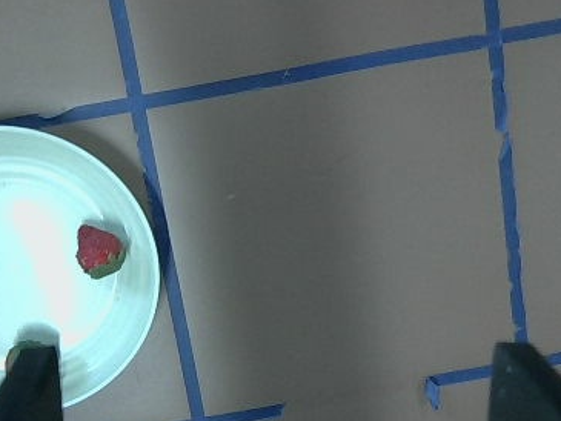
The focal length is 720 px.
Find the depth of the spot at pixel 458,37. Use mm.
478
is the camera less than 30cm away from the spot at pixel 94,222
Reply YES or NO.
NO
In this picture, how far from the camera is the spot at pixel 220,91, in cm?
46.7
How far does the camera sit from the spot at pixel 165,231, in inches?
19.1
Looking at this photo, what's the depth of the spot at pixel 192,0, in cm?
45.1
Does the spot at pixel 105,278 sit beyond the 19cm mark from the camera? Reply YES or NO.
YES
